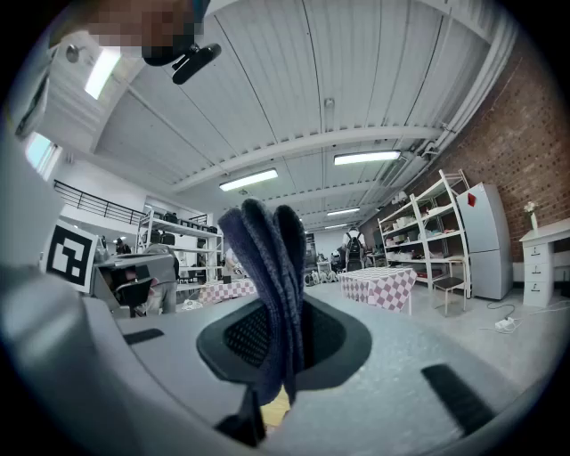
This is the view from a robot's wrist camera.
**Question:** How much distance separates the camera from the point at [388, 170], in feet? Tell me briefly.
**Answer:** The camera is 8.8 ft from the point at [388, 170].

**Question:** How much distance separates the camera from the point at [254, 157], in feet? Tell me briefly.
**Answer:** The camera is 6.8 ft from the point at [254, 157].

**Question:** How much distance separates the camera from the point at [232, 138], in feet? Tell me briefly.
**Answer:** The camera is 5.8 ft from the point at [232, 138].

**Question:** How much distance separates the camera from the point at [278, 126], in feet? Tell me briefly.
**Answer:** The camera is 5.5 ft from the point at [278, 126].

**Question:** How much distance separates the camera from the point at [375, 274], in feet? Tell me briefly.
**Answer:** The camera is 4.1 ft from the point at [375, 274].

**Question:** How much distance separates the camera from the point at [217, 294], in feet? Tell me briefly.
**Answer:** The camera is 6.0 ft from the point at [217, 294].

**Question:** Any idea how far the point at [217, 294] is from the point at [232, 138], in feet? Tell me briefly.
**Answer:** Looks like 8.0 ft.

